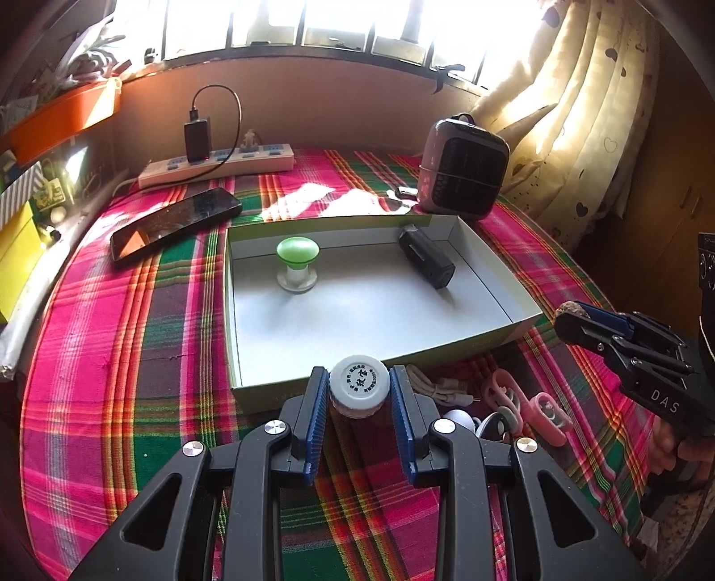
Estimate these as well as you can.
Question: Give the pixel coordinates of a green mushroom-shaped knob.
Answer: column 296, row 264

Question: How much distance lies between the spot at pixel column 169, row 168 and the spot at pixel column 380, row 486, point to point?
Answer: 459 millimetres

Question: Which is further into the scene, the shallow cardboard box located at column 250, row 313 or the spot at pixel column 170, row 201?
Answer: the spot at pixel column 170, row 201

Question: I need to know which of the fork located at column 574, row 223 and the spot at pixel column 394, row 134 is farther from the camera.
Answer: not in the image

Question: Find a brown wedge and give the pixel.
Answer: brown wedge not visible

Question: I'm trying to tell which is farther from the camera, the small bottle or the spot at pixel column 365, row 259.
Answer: the spot at pixel column 365, row 259

